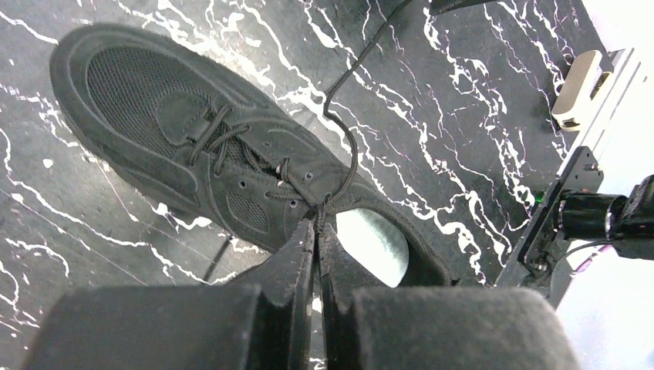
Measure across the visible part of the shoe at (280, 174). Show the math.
Actual span ~ 23.8 cm
Edges: (50, 67), (426, 243)
Span in pixels = sqrt((426 - 50)**2 + (243 - 67)**2) = 415 px
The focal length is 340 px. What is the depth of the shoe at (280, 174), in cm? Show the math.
Depth = focal length * actual span / span in pixels = 340 * 23.8 / 415 = 19.5 cm
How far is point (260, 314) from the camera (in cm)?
3.9
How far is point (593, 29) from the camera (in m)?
0.465
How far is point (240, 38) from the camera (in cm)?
26.1
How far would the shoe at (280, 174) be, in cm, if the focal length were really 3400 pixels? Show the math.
Depth = focal length * actual span / span in pixels = 3400 * 23.8 / 415 = 195.0 cm
